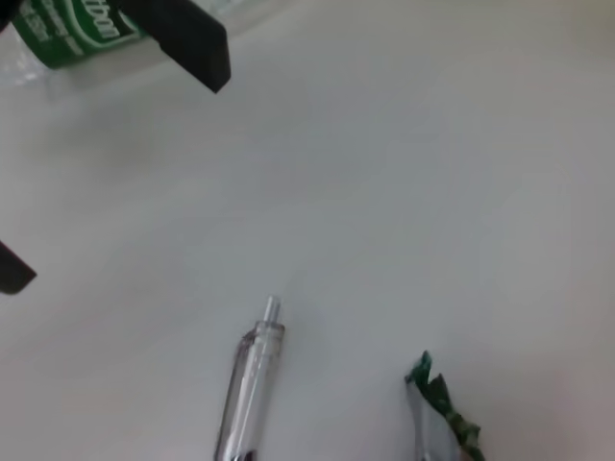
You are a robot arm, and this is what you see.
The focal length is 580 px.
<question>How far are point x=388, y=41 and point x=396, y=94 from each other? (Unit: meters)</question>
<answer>Approx. 0.026 meters.</answer>
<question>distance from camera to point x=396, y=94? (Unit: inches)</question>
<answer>Approx. 9.5 inches.</answer>
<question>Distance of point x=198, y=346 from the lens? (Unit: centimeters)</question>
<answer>Approx. 21.2 centimeters.</answer>
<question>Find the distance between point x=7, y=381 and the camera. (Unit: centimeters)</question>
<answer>Approx. 21.3 centimeters.</answer>
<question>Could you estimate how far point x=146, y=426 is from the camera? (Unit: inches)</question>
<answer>Approx. 8.1 inches.</answer>
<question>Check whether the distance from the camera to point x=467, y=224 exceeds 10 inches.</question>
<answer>No.</answer>
